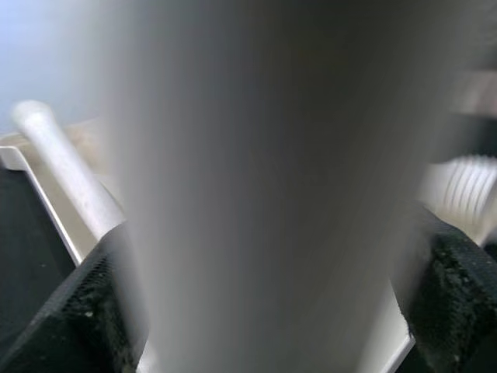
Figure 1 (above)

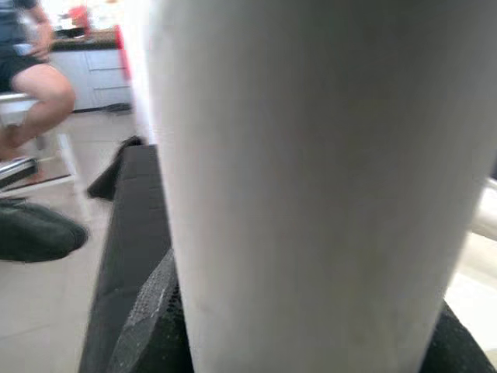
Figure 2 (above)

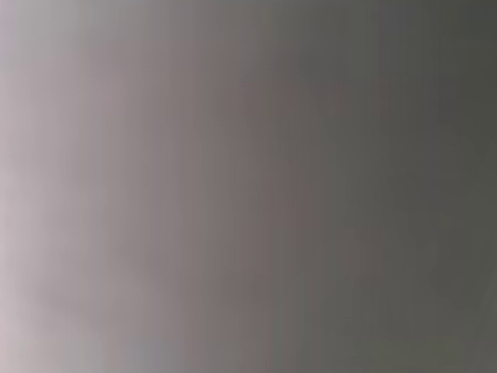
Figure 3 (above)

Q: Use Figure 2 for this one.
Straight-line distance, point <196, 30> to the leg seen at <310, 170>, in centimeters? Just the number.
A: 2.3
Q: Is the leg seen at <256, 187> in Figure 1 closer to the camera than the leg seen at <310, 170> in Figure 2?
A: no
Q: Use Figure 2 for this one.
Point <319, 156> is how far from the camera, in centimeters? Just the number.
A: 4.3
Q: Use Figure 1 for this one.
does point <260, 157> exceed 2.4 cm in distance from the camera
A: yes
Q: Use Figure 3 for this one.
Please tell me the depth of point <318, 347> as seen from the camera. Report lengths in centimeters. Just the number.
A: 4.9
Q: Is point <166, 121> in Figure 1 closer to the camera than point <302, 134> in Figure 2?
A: no
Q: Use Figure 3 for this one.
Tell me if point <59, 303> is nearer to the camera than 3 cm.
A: no
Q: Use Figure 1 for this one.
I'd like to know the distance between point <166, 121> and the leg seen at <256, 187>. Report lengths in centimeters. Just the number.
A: 3.0
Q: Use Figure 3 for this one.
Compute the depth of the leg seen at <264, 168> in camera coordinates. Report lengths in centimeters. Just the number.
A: 4.5
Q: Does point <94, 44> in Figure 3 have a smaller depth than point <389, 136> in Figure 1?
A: yes
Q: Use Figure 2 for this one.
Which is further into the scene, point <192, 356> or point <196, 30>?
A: point <192, 356>
